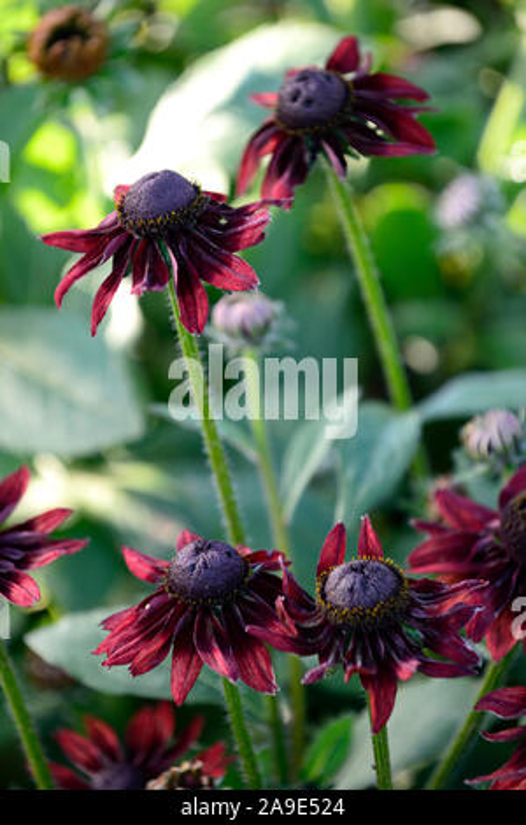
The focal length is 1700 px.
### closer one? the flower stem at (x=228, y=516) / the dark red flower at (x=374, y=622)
The dark red flower.

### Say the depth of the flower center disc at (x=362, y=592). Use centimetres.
~49.2 cm.

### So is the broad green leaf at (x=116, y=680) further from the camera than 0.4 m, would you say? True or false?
True.

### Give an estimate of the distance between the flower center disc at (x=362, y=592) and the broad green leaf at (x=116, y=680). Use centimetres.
~15.2 cm.

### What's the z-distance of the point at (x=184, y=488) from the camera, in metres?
~0.818 m.

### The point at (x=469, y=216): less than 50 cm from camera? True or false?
False.

